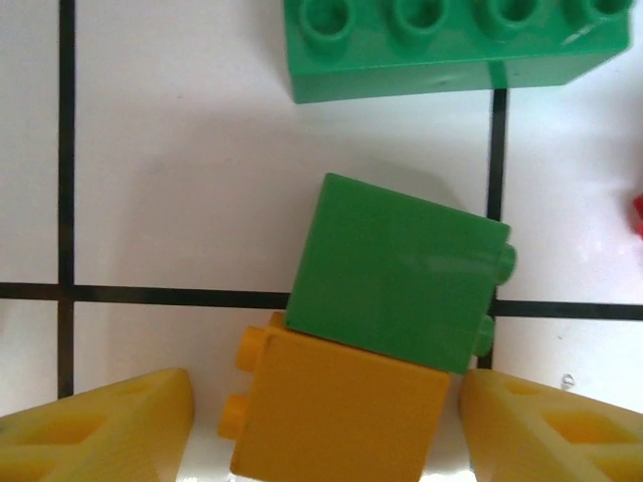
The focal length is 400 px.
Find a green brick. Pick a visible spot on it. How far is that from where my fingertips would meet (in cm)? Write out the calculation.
Where the fingertips would meet: pixel (325, 388), depth: about 9.4 cm
Green brick: pixel (400, 273), depth: about 7.8 cm
Forward = object depth - fingertip depth = 7.8 - 9.4 = -1.6 cm
Right of the fingertips: about 1.4 cm
Down from the fingertips: about -2.8 cm
Straight-line distance = sqrt(forward^2 + right^2 + down^2) = sqrt((-1.6)^2 + 1.4^2 + (-2.8)^2) = 3.5 cm
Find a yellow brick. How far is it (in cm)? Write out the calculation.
Location: (334, 412)
Opposite edges: (250, 392), (428, 447)
Apparent size = sqrt((428 - 250)^2 + (447 - 392)^2) = 186 px
True size: about 3.8 cm
Distance = focal length * true size / apparent size = 400 * 3.8 / 186 = 8.2 cm
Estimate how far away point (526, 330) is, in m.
0.09
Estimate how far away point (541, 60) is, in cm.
7.5
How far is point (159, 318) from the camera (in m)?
0.09
